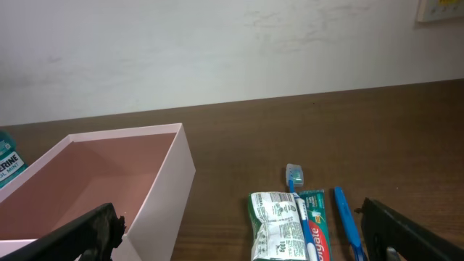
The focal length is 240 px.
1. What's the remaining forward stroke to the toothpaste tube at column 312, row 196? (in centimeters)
Only counting the approach direction, the toothpaste tube at column 312, row 196 is forward of the fingertip plane by 16.7 cm.
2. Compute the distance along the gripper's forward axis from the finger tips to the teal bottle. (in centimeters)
Projected onto the approach axis, the distance from the fingertips to the teal bottle comes to 21.6 cm.
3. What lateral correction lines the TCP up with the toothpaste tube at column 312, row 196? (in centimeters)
The left-right offset of the toothpaste tube at column 312, row 196 with respect to the end effector is 10.4 cm right.
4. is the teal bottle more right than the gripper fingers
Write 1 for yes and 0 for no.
0
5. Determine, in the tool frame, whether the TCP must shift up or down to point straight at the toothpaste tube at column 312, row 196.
For pointing at the toothpaste tube at column 312, row 196, the required vertical shift in the gripper's frame is down.
